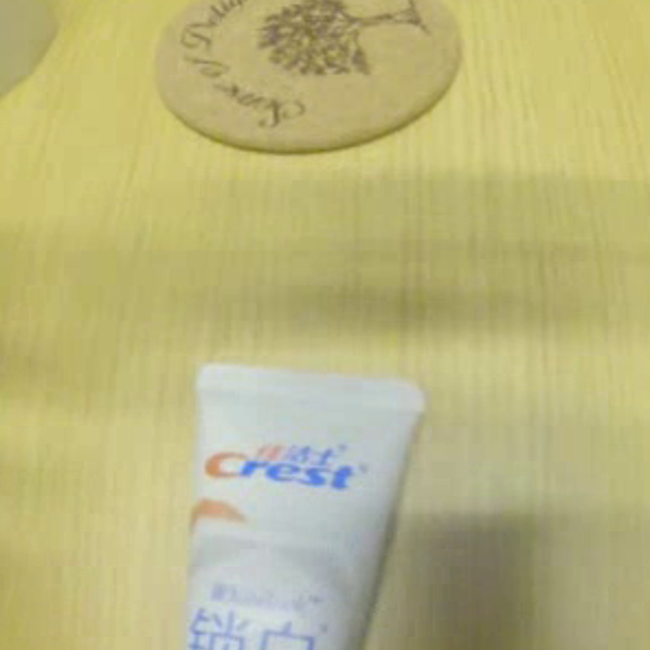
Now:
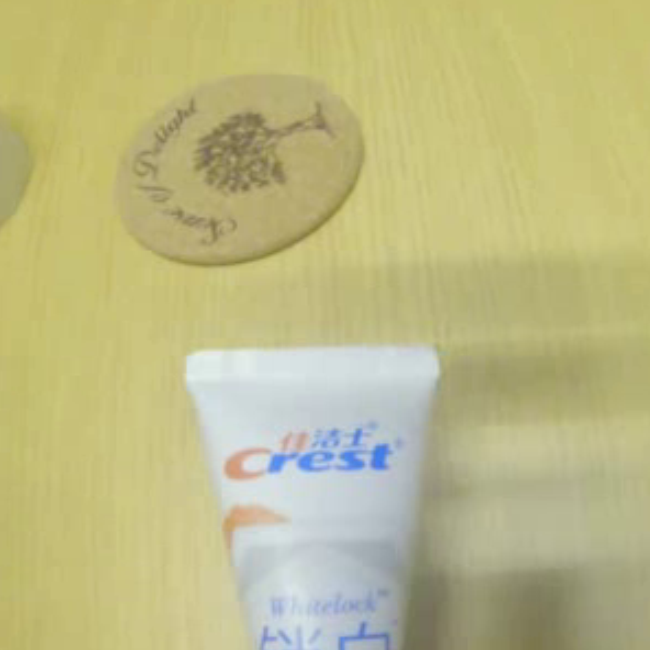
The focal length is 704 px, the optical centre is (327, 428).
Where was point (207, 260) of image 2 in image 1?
[263, 145]
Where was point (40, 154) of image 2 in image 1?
[69, 21]
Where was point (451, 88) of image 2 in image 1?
[559, 7]
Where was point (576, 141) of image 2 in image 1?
out of view
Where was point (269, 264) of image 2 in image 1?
[338, 157]
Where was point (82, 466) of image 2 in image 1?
[72, 377]
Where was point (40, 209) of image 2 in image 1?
[61, 76]
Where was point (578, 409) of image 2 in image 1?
out of view
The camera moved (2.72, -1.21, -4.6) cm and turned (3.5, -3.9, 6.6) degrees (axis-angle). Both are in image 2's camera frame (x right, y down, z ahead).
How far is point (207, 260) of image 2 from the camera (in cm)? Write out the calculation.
Same point in image 1: (263, 145)
Lens distortion: too large to triangulate
Estimated depth ~ 24.1 cm
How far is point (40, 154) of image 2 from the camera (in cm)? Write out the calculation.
Same point in image 1: (69, 21)
Lens distortion: too large to triangulate
Estimated depth ~ 28.2 cm
